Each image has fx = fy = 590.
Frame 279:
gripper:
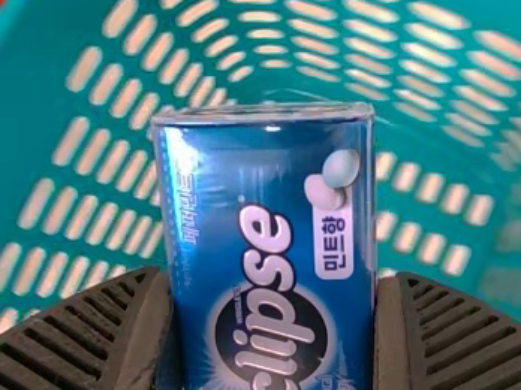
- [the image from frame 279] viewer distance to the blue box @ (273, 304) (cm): 10.7
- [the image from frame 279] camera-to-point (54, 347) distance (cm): 9.7
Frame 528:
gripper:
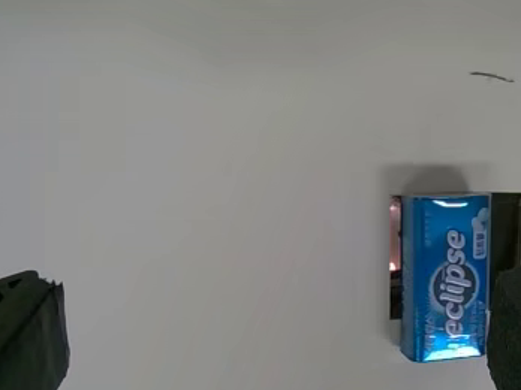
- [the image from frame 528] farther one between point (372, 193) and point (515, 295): point (372, 193)
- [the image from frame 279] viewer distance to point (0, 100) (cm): 24.3
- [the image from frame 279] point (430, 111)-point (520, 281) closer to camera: point (520, 281)
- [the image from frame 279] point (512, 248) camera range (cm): 31.3
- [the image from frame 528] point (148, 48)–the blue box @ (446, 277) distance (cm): 16.3
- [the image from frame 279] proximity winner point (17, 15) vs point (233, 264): point (233, 264)
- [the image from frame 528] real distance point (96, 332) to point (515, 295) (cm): 20.1
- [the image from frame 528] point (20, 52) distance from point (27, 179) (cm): 5.1
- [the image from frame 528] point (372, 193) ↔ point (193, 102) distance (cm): 9.1
